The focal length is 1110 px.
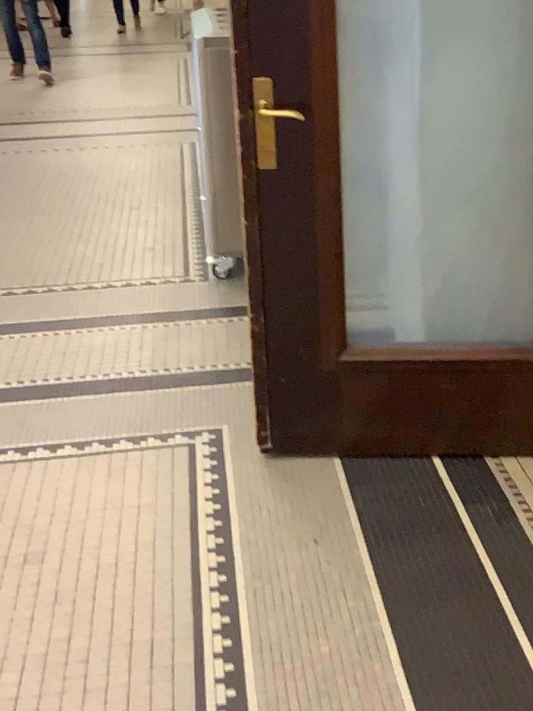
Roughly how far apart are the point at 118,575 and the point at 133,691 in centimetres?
42

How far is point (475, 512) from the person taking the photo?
2.89 m

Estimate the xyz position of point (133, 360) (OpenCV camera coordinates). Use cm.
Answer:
(-46, 1, 394)

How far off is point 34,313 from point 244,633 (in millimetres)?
2229

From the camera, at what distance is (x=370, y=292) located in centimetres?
376

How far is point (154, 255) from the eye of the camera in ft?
16.2

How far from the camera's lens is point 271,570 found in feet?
8.88

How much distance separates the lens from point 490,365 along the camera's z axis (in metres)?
3.05

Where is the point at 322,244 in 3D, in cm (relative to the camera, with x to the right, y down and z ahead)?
(15, -29, 294)

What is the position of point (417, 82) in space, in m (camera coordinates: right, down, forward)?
(0.41, -0.75, 2.99)

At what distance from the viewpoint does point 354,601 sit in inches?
101

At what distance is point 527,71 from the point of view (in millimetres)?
2916

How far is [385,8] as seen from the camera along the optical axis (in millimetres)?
3377

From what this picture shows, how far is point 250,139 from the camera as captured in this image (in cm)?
284
